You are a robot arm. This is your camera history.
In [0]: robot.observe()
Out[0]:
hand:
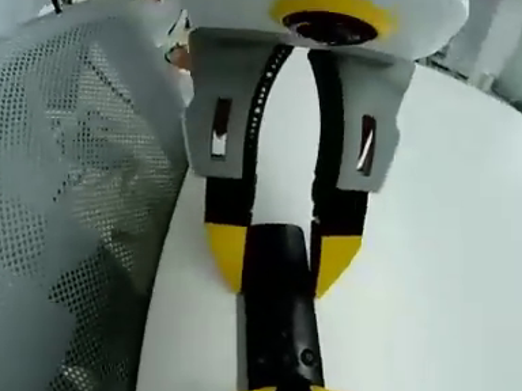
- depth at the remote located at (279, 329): 5.4 inches
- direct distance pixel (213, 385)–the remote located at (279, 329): 1.9 inches
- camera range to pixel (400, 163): 10.9 inches
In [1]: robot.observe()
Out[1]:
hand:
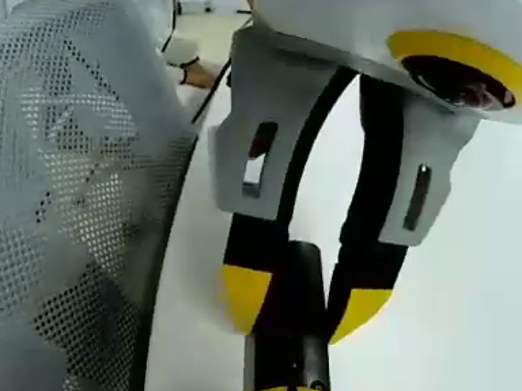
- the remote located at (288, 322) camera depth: 5.5 inches
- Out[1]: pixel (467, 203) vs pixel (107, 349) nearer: pixel (107, 349)
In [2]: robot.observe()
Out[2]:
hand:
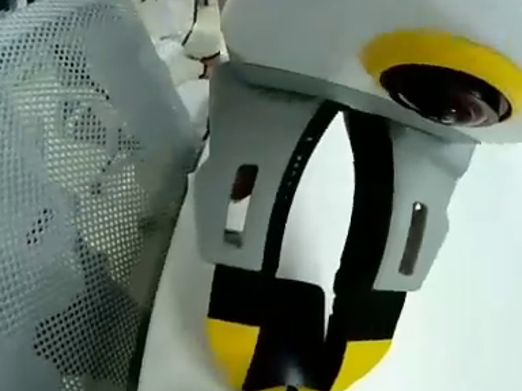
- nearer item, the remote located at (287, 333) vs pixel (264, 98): pixel (264, 98)
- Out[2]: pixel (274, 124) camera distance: 3.2 inches
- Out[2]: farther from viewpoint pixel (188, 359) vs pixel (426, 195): pixel (188, 359)
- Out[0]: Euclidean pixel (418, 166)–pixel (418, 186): 1.5 inches
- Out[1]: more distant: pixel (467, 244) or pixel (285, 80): pixel (467, 244)
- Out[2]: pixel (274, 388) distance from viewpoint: 3.7 inches
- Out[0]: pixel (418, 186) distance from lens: 10.0 inches
